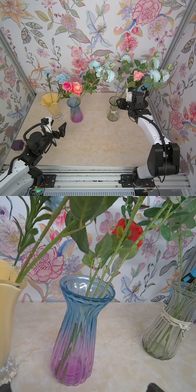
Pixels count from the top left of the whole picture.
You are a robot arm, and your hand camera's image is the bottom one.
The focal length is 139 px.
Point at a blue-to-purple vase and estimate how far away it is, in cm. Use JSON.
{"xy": [75, 330], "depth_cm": 25.9}
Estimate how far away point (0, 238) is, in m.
0.446
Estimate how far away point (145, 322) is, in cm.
60.2
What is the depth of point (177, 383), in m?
0.376
